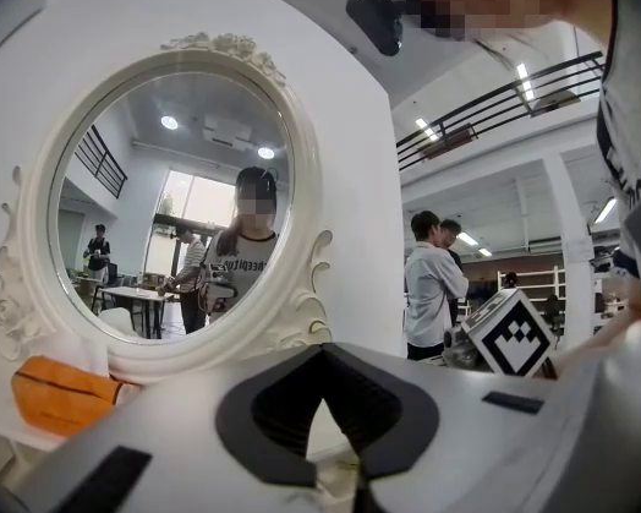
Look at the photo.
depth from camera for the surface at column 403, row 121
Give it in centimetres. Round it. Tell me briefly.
Estimated at 208 cm.
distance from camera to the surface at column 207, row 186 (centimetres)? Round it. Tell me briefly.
Estimated at 27 cm.
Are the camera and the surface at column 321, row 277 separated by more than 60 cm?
No.
